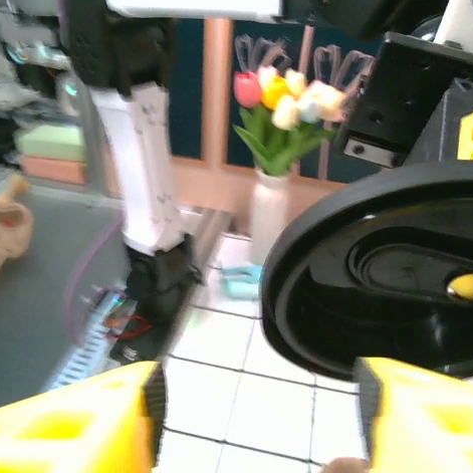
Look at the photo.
what is distance of the lid to the camera
Say it as you would aloud.

eleven centimetres

Looking at the wrist feed, should the fingers be moved up or down to point at the lid?

up

Before grasping the lid, does the gripper need to go left?

nope

